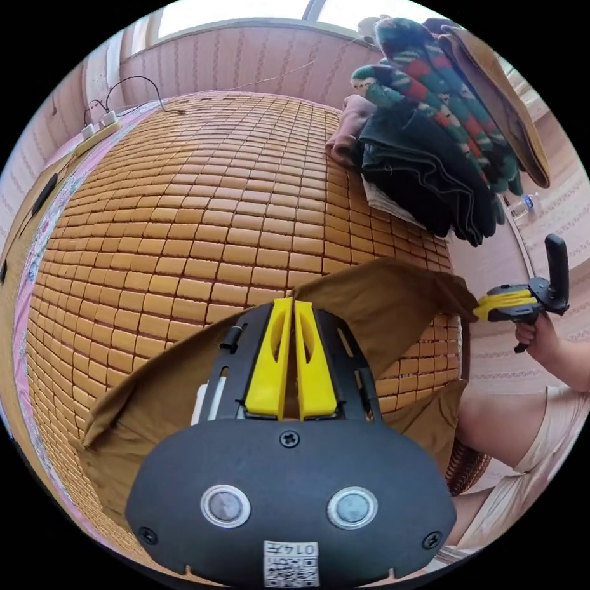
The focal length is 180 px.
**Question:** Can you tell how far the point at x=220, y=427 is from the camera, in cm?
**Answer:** Maybe 4.6 centimetres.

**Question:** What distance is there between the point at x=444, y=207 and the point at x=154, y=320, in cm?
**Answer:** ~49.2 centimetres

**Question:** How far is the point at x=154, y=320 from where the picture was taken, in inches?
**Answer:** Roughly 7.3 inches.

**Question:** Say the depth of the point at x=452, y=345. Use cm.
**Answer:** It's 28.1 centimetres away.

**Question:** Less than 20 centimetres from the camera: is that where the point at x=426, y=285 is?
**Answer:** No

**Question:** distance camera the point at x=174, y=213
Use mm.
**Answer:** Depth: 230 millimetres.

